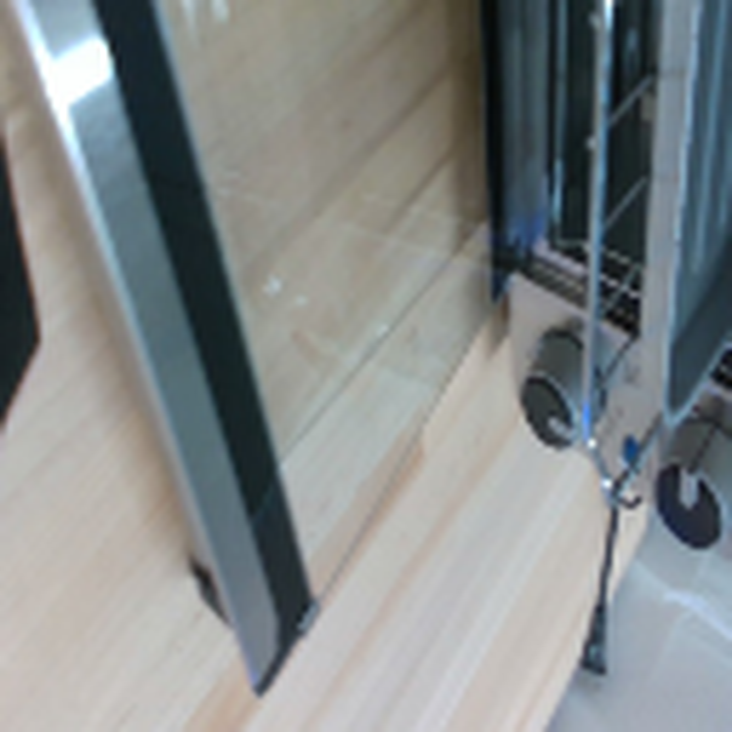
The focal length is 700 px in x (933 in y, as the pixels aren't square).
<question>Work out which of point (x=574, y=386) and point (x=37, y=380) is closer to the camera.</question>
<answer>point (x=37, y=380)</answer>
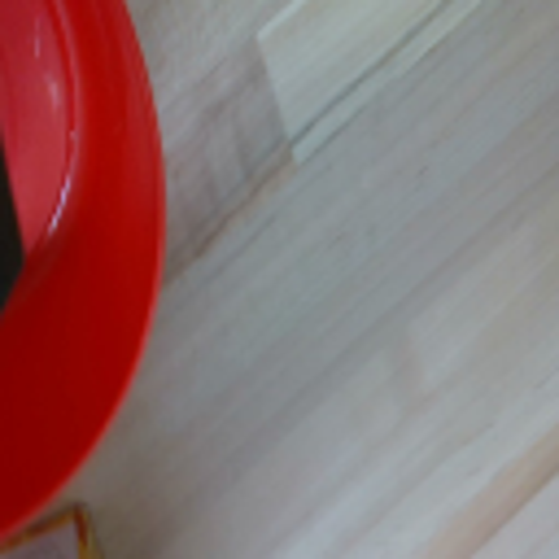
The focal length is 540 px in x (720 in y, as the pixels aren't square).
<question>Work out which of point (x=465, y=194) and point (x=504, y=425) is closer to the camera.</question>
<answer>point (x=465, y=194)</answer>
